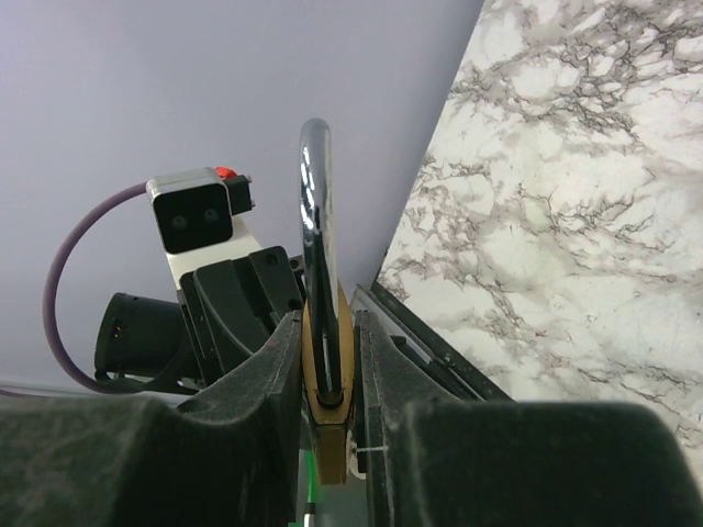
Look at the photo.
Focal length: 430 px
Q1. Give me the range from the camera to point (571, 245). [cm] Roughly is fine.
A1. 43 centimeters

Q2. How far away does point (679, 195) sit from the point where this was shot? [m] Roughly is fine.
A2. 0.35 meters

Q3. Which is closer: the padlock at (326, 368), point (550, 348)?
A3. the padlock at (326, 368)

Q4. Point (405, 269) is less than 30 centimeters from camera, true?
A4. no

